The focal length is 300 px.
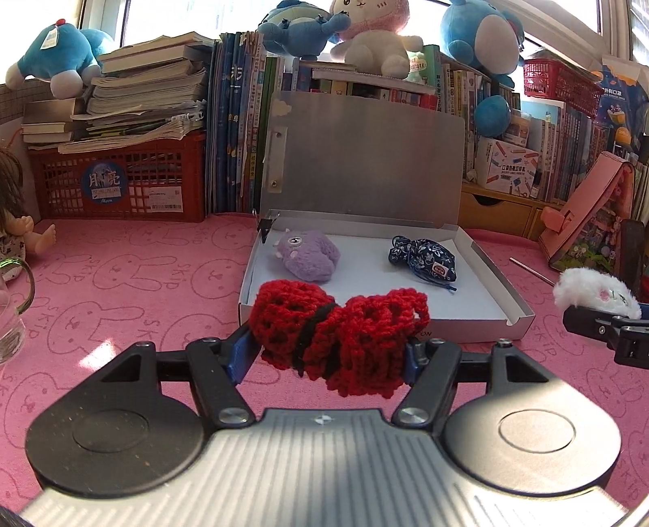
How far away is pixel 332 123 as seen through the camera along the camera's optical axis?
42.4 centimetres

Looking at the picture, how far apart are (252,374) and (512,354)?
0.186 meters

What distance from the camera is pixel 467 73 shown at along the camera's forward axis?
44.4cm

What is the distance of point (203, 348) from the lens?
93 mm

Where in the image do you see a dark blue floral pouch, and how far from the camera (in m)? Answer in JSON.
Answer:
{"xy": [424, 260], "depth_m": 0.362}

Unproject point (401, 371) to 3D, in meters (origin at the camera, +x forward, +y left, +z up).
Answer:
(0.109, -0.030, -0.045)

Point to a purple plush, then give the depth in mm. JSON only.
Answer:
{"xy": [310, 260], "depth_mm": 320}

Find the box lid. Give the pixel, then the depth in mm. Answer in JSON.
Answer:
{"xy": [365, 158], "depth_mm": 438}

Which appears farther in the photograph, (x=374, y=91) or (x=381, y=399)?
(x=374, y=91)

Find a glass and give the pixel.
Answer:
(8, 324)

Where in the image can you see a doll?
(16, 227)

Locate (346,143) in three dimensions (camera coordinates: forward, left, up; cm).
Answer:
(43.2, -3.3, 16.6)

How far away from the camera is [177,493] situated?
35 mm

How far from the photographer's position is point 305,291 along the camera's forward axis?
0.132 m

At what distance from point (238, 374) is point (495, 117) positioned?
0.549 m

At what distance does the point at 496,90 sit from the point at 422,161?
0.238 metres

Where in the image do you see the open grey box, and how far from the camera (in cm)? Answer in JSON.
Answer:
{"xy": [467, 324], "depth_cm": 25.1}

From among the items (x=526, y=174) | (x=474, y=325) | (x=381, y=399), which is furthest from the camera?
(x=526, y=174)

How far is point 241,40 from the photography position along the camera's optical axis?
338 mm

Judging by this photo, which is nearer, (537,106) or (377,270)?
(377,270)

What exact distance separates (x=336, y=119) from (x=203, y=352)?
41.0cm

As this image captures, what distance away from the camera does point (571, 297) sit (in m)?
0.152

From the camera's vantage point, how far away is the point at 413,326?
0.109 metres
